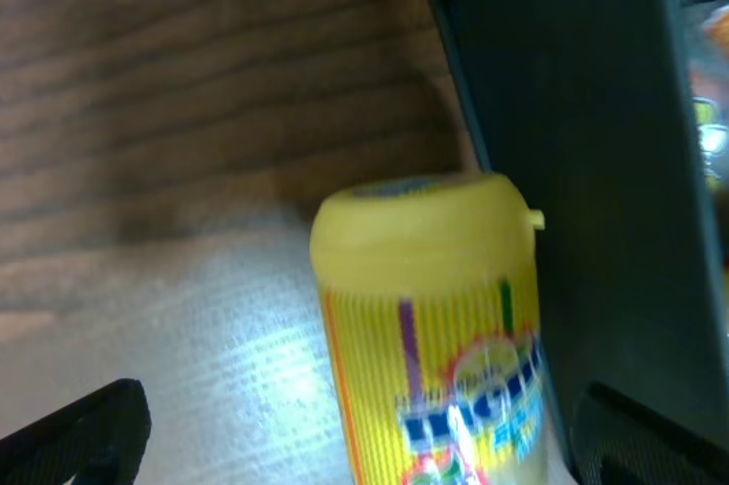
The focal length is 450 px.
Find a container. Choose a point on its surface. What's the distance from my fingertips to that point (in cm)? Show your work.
Where the fingertips would meet: pixel (353, 404), depth ~ 9.5 cm
Container: pixel (425, 267), depth ~ 9.3 cm
Ahead = object depth - fingertip depth = 9.3 - 9.5 = -0.2 cm
Right of the fingertips ~ 1.5 cm
Down from the fingertips ~ -2.9 cm
Distance = sqrt(ahead**2 + right**2 + down**2) = sqrt((-0.2)**2 + 1.5**2 + (-2.9)**2) = 3.3 cm
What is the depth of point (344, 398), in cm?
11.2
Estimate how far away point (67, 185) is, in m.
0.13
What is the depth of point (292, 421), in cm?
15.8
